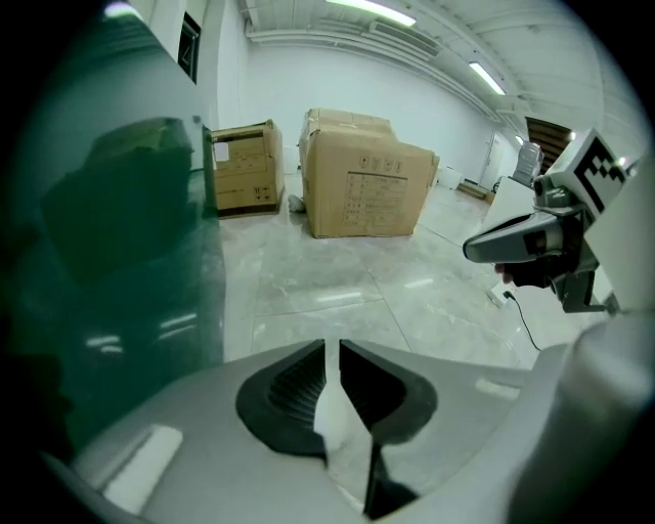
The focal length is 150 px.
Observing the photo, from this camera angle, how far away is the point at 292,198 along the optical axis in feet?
3.095

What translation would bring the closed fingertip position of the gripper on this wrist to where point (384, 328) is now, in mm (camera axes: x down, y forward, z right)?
(118, 275, 143)

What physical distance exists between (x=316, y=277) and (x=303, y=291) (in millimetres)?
72

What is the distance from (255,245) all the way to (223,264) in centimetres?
22.0

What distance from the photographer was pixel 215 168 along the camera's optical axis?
65.9cm

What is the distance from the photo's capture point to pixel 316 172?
1.699 ft

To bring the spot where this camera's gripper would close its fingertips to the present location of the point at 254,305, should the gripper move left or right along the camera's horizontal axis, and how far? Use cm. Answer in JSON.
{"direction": "left", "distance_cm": 22.2}

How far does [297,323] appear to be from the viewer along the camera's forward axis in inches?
15.13

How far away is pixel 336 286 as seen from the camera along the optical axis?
49.4 centimetres

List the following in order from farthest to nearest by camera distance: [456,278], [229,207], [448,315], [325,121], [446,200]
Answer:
1. [446,200]
2. [229,207]
3. [325,121]
4. [456,278]
5. [448,315]

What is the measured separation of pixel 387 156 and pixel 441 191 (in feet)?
8.571

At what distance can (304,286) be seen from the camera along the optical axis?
487 mm

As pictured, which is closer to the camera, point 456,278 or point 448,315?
point 448,315

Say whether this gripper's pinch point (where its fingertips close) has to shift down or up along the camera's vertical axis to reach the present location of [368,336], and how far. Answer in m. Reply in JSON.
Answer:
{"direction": "down", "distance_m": 0.130}

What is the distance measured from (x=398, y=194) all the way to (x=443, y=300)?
470mm

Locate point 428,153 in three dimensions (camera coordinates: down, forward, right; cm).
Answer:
(-47.9, 50.8, 42.9)

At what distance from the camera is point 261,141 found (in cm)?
62.9

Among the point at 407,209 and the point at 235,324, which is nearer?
the point at 235,324

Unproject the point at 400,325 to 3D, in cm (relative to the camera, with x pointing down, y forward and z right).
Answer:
(17.1, 38.9, 20.1)

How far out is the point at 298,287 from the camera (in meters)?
0.481

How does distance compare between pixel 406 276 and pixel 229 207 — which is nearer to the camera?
pixel 406 276

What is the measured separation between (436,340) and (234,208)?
1147mm

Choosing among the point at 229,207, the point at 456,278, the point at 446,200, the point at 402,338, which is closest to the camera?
the point at 402,338

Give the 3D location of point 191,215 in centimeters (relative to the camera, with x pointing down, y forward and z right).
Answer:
(-8.9, 21.9, -24.6)

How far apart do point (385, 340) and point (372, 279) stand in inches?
8.52

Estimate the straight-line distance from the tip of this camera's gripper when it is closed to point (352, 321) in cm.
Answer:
31.1

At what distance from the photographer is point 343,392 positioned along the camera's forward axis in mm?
265
